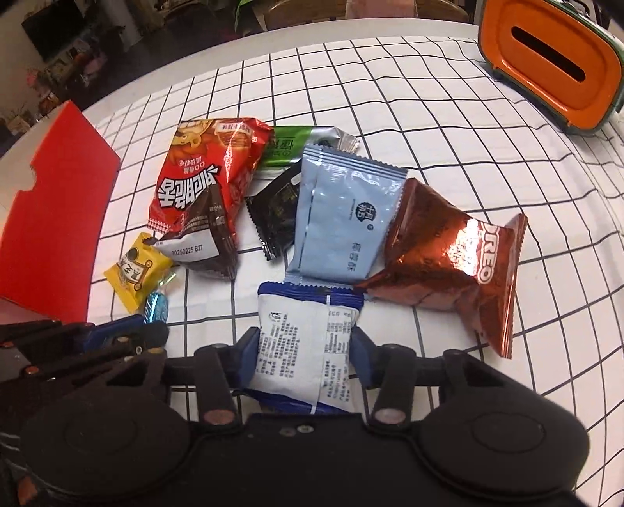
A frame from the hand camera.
Locate the shiny brown cookie bag and estimate the distance from the camera (mm). If something is missing from the image, reply "absent".

(445, 268), 130 millimetres

Where in the image can you see a pale blue packet? If something is missing from the image, reply "absent".

(343, 218)

